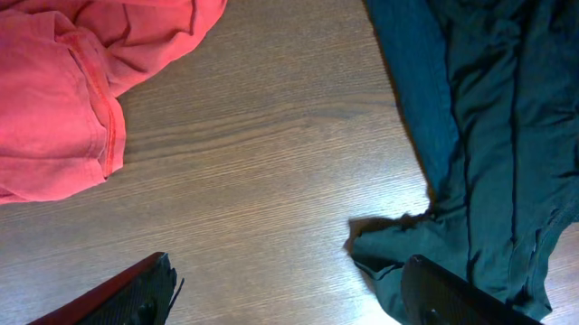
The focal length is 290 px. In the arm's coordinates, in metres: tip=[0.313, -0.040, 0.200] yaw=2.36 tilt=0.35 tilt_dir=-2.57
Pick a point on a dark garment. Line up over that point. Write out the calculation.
Dark garment: at (489, 117)
Spot straight below the gripper: (272, 177)
Offset right in the image ~ 0.209 m
Offset up in the image ~ 0.061 m
Image right, in the arm's axes = (cos(yaw), sin(yaw)) = (cos(2.36), sin(2.36)) = (-0.710, 0.704)
Image up, in the arm's axes = (-sin(yaw), cos(yaw)) = (-0.704, -0.710)
Move = offset right * image right + offset up * image up = 0.209 * (-0.710, 0.704) + 0.061 * (-0.704, -0.710) = (-0.191, 0.104) m
Goal = tip + move = (0.313, -0.040) + (-0.191, 0.104) = (0.122, 0.064) m
Length of the move = sqrt((-0.191)**2 + 0.104**2) = 0.217 m
Lined up before moving (within 0.02 m)? 0.217 >= 0.02, so no
